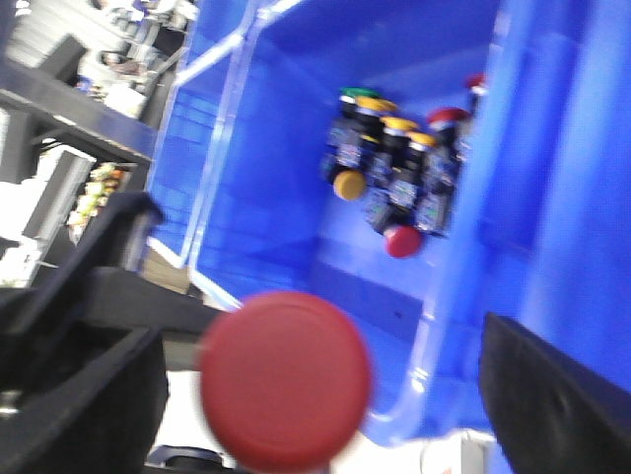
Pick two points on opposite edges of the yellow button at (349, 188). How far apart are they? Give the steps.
Real span ≈ 3.7 cm
Edge pixels: (349, 170), (349, 199)
Span in the image = 199 − 170 = 29 px
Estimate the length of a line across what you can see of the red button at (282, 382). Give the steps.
Real span ≈ 3.5 cm
Edge pixels: (201, 382), (370, 382)
Span in the image = 370 − 201 = 169 px
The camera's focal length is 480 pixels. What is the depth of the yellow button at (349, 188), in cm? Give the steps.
Distance = focal length × real span ÷ span in the image = 480 × 3.7 ÷ 29 = 61.2 cm
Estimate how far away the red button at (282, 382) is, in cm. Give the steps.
Distance = focal length × real span ÷ span in the image = 480 × 3.5 ÷ 169 = 9.9 cm
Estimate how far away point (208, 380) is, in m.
0.101
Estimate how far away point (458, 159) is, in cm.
44.0
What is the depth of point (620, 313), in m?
0.198
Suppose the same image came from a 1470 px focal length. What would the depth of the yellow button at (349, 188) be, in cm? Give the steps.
Distance = focal length × real span ÷ span in the image = 1470 × 3.7 ÷ 29 = 187.6 cm
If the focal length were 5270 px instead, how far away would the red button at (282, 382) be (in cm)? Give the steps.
Distance = focal length × real span ÷ span in the image = 5270 × 3.5 ÷ 169 = 109.1 cm
